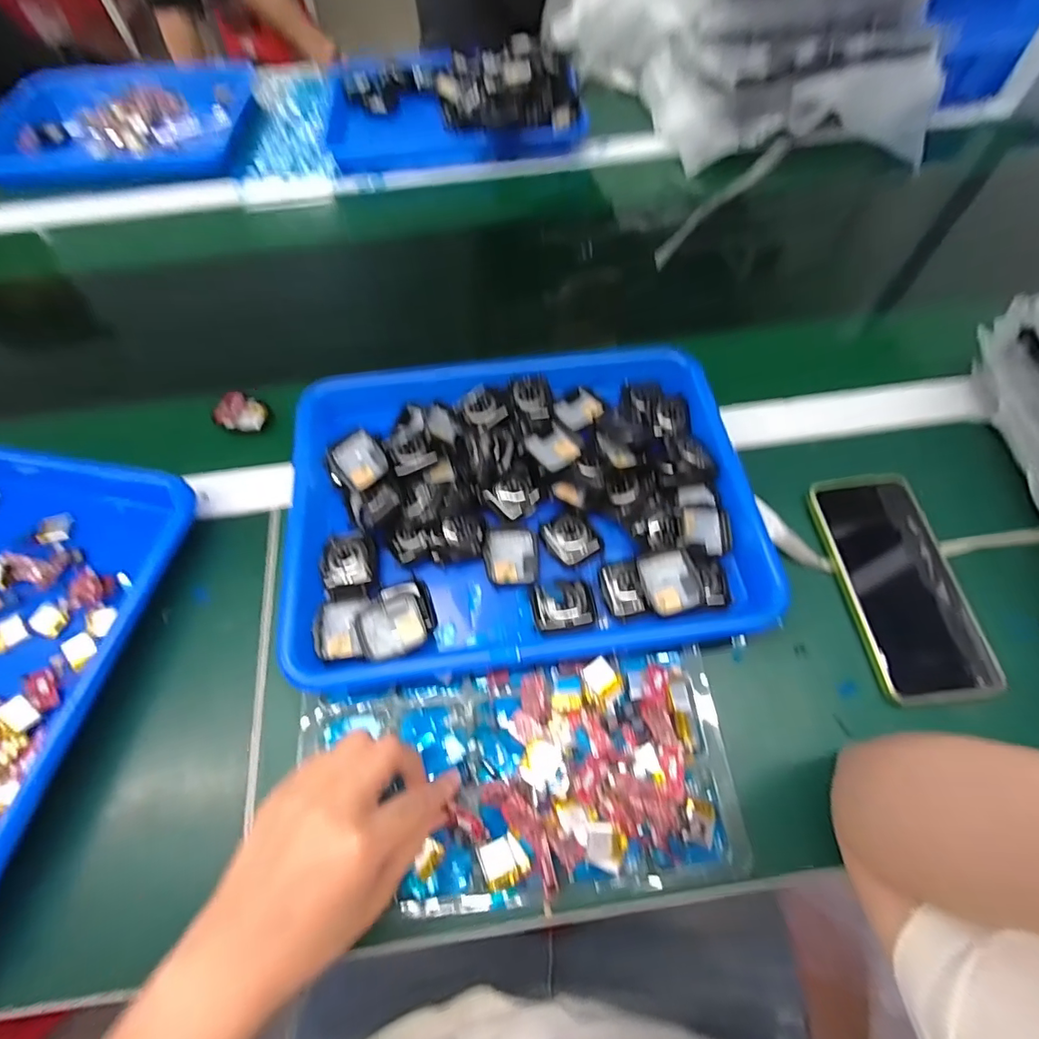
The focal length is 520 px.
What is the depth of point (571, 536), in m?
0.364
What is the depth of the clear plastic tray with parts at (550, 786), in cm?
31.4
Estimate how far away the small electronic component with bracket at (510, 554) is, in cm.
36.5
